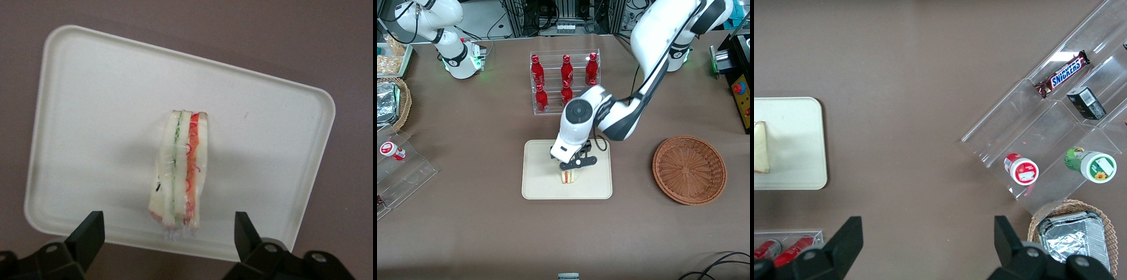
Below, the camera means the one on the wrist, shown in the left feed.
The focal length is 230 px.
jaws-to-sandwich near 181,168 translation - right 0 inches, then up 0 inches, then forward 3 inches
